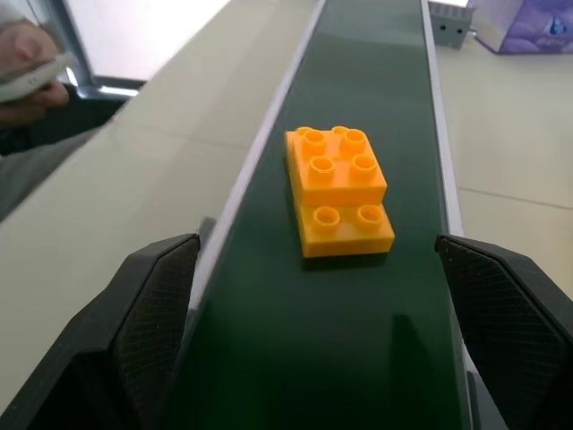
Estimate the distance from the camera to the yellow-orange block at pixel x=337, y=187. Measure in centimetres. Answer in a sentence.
The camera is separated from the yellow-orange block at pixel x=337, y=187 by 11.5 cm.

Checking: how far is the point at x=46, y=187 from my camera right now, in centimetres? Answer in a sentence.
The point at x=46, y=187 is at a depth of 22.7 cm.

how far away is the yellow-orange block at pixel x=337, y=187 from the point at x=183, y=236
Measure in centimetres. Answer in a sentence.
The estimated distance from the yellow-orange block at pixel x=337, y=187 to the point at x=183, y=236 is 5.0 cm.

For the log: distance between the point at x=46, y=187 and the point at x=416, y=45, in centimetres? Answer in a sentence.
The direct distance between the point at x=46, y=187 and the point at x=416, y=45 works out to 26.7 cm.

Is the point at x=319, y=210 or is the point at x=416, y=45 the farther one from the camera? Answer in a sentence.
Between the point at x=319, y=210 and the point at x=416, y=45, the greater distance from the camera belongs to the point at x=416, y=45.

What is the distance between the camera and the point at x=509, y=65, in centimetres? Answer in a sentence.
The point at x=509, y=65 is at a depth of 39.0 cm.

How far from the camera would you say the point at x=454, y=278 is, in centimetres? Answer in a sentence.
Judging by eye, the point at x=454, y=278 is 9.5 cm from the camera.

